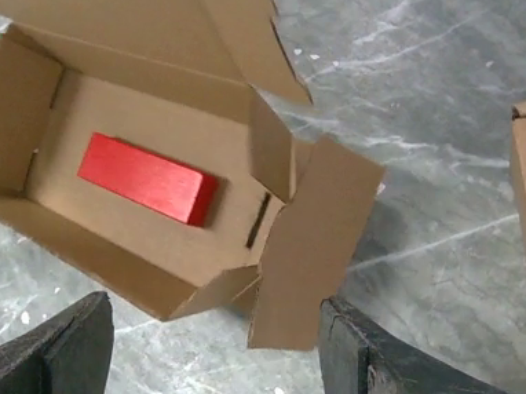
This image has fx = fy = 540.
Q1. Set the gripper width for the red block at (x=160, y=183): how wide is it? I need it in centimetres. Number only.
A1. 2.8

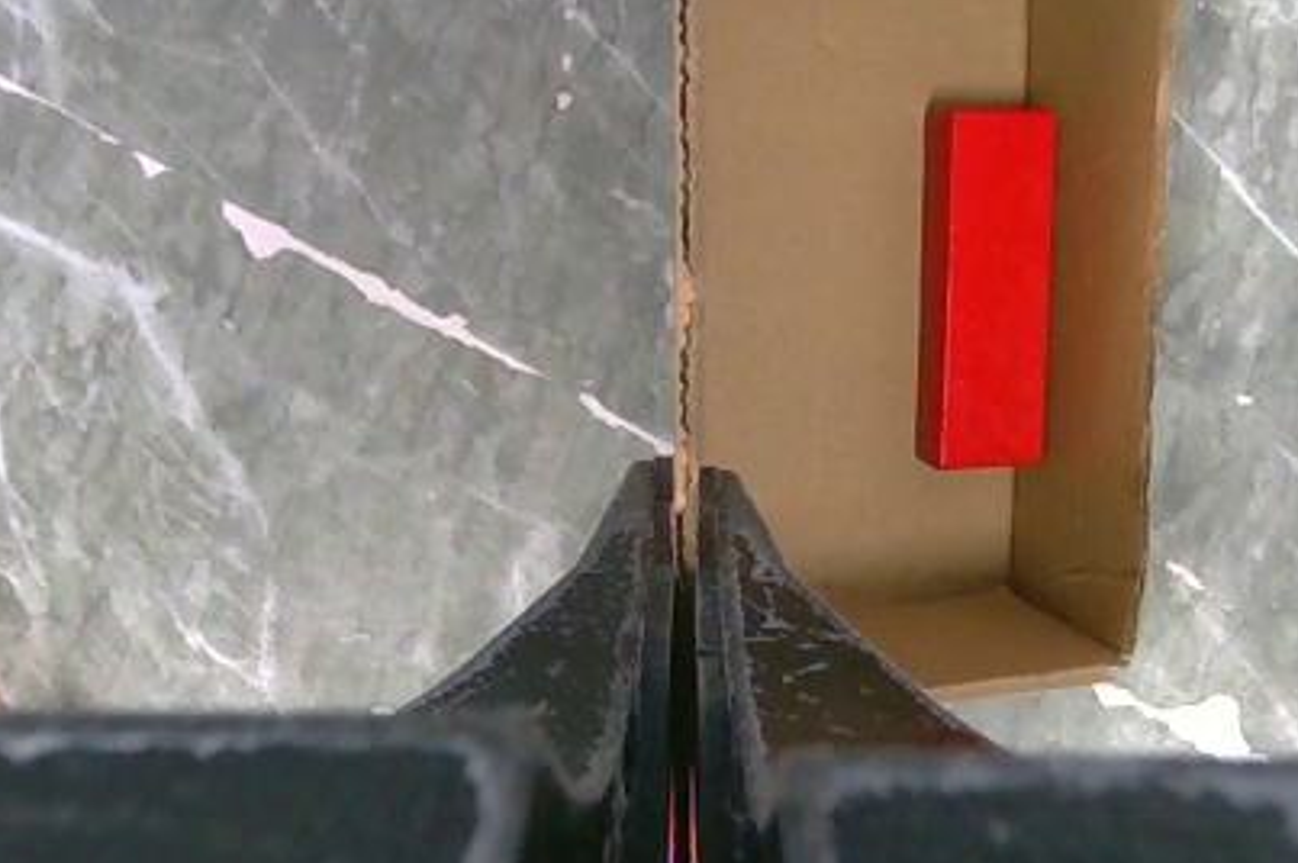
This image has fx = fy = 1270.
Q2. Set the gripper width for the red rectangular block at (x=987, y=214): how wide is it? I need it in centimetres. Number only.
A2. 3.1

